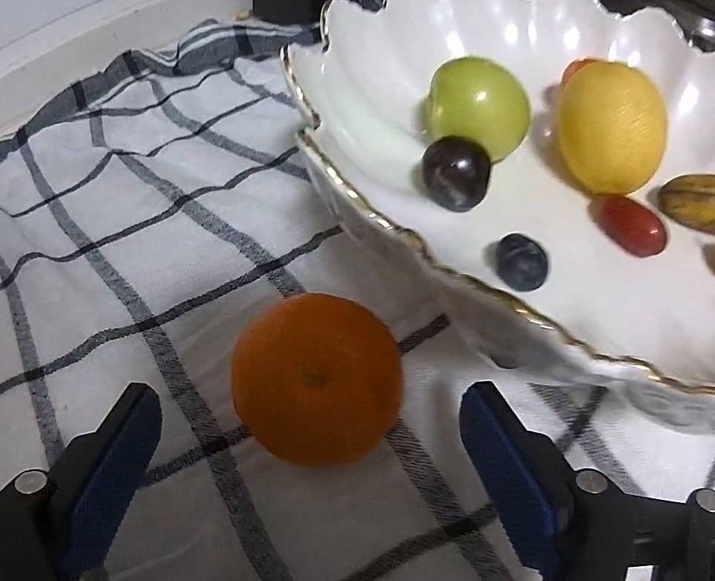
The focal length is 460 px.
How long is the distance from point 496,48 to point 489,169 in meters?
0.120

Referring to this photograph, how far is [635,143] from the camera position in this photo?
158mm

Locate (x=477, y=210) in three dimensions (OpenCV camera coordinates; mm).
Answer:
(50, -33, 184)

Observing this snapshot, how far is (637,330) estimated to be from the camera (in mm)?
148

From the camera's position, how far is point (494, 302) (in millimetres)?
79

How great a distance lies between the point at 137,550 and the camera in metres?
0.110

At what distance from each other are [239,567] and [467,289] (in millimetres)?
98

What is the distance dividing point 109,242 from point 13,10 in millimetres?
255

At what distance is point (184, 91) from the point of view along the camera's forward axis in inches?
10.81

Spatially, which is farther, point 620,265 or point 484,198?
point 484,198

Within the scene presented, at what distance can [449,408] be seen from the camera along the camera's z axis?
14.1 centimetres

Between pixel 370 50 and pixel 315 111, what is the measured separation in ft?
0.283

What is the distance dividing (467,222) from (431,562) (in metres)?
0.124

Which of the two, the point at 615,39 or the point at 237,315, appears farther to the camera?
the point at 615,39

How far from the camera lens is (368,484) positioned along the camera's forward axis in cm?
12.7

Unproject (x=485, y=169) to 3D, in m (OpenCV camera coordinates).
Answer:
(0.050, -0.046, 0.168)

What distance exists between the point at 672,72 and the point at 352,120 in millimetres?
219

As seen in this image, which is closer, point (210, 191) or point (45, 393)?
point (45, 393)

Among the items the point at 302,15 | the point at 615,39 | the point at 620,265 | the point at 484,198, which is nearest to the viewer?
the point at 620,265

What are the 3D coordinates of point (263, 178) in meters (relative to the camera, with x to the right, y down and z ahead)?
(-0.045, -0.054, 0.212)

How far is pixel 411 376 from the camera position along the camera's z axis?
5.84 inches

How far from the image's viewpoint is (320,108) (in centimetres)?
14.9

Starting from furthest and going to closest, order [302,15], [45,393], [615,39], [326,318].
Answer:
[302,15] > [615,39] > [45,393] > [326,318]
